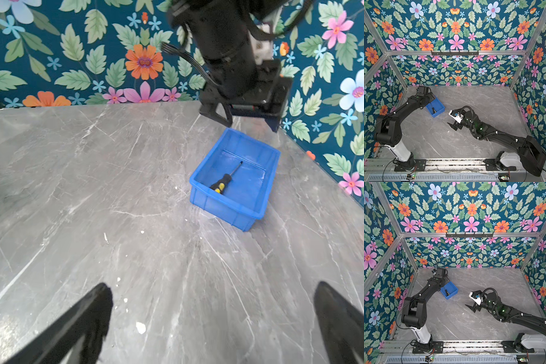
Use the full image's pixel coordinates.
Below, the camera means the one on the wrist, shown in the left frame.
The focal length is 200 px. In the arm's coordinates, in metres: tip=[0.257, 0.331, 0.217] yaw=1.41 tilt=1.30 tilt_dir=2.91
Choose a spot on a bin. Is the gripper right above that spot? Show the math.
Bin: at (221, 205)
Spot straight below the gripper: (164, 361)
Gap right in the image ~ 0.064 m
Gap up in the image ~ 0.184 m
Image right, in the arm's axes = (cos(yaw), sin(yaw)) = (cos(1.41), sin(1.41)) = (0.160, 0.987)
Image up, in the arm's axes = (-sin(yaw), cos(yaw)) = (-0.987, 0.160)
Move = gap right * image right + gap up * image up = 0.064 * (0.160, 0.987) + 0.184 * (-0.987, 0.160) = (-0.171, 0.093) m
New position = tip + move = (0.257, 0.331) + (-0.171, 0.093) = (0.086, 0.424) m
Distance to move = sqrt((-0.171)**2 + 0.093**2) = 0.195 m
Lined up (within 0.02 m)? 0.195 >= 0.02, so no
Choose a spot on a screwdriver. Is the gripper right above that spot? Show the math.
Screwdriver: at (222, 181)
Spot straight below the gripper: (164, 361)
Gap right in the image ~ 0.078 m
Gap up in the image ~ 0.262 m
Image right, in the arm's axes = (cos(yaw), sin(yaw)) = (cos(1.41), sin(1.41)) = (0.160, 0.987)
Image up, in the arm's axes = (-sin(yaw), cos(yaw)) = (-0.987, 0.160)
Move = gap right * image right + gap up * image up = 0.078 * (0.160, 0.987) + 0.262 * (-0.987, 0.160) = (-0.246, 0.119) m
New position = tip + move = (0.257, 0.331) + (-0.246, 0.119) = (0.011, 0.450) m
Distance to move = sqrt((-0.246)**2 + 0.119**2) = 0.273 m
Lined up (within 0.02 m)? 0.273 >= 0.02, so no
